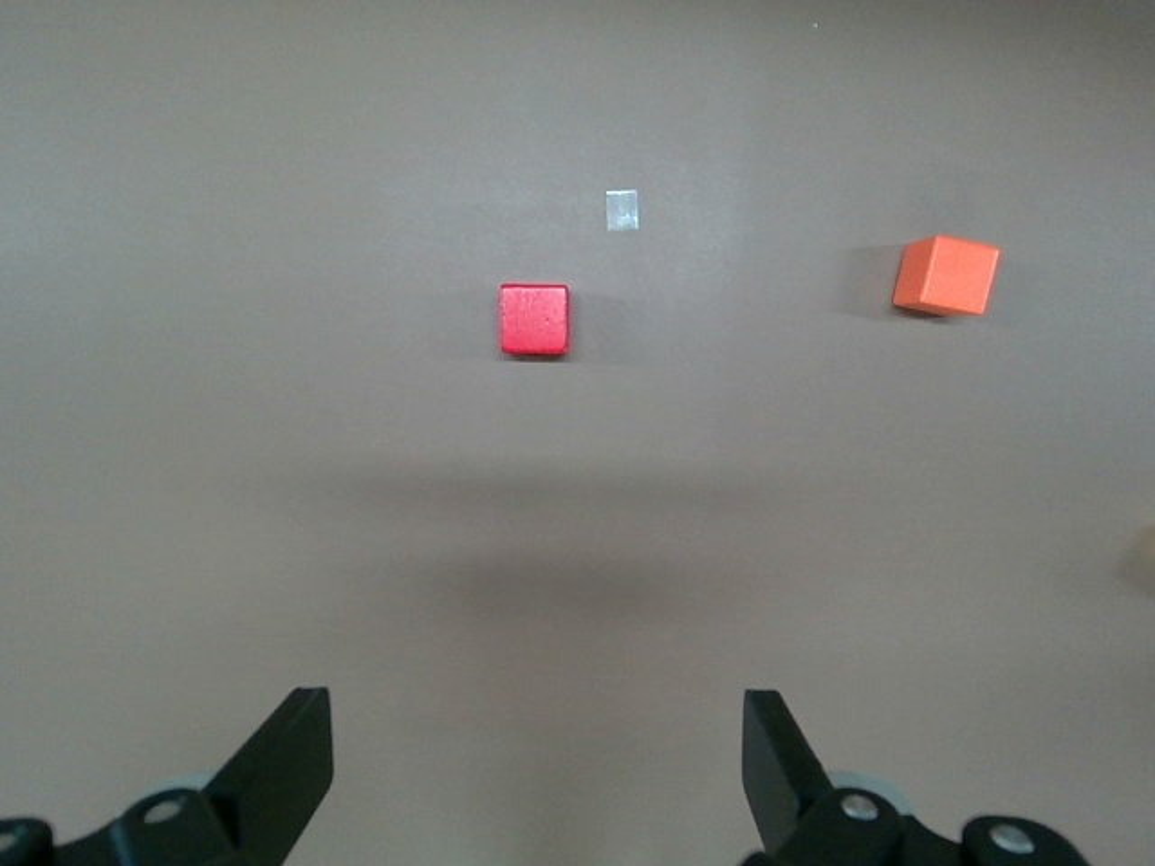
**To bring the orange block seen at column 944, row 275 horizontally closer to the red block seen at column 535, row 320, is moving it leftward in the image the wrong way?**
no

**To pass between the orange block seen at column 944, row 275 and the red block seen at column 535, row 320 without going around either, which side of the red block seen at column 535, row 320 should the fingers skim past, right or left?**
right

